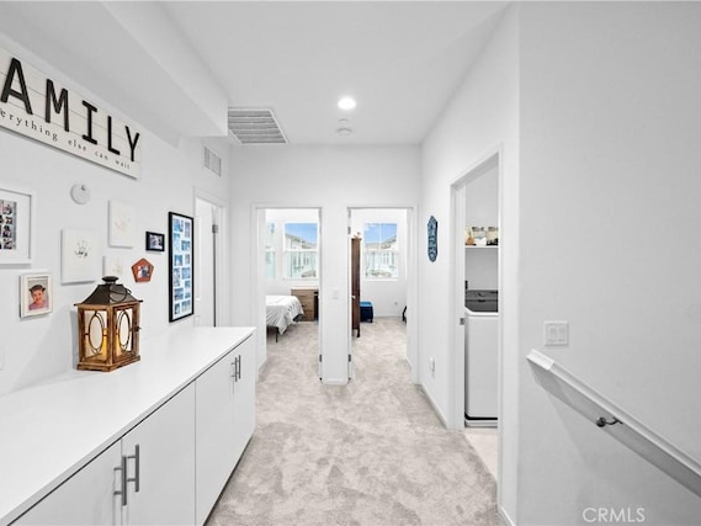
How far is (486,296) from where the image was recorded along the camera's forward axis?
345cm

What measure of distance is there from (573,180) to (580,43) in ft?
2.13

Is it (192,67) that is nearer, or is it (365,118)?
(192,67)

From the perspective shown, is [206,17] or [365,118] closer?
[206,17]

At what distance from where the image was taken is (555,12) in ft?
5.50

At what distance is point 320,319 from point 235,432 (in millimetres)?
1854

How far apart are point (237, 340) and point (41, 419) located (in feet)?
3.84

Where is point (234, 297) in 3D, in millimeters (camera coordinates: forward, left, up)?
(3966, 1313, -391)

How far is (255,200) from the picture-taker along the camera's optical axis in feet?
12.9

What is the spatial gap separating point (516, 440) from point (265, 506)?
1.40 meters

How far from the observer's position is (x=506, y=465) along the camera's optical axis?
6.11 ft

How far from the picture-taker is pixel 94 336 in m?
1.66

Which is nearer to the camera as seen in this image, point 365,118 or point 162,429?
point 162,429

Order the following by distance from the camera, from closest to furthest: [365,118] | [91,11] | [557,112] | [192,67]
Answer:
1. [91,11]
2. [557,112]
3. [192,67]
4. [365,118]

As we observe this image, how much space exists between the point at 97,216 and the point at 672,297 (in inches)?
114

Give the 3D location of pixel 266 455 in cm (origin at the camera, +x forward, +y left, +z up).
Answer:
(245, 59, -134)

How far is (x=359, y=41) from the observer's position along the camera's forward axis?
2030mm

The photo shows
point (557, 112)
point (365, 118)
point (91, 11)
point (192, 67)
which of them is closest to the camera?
point (91, 11)

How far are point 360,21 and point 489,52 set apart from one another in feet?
2.56

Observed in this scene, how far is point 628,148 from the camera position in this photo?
1684mm

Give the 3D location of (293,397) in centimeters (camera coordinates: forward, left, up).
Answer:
(350, 57, -134)

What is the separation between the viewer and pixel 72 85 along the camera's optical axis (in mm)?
1627

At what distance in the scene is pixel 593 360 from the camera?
1717 mm
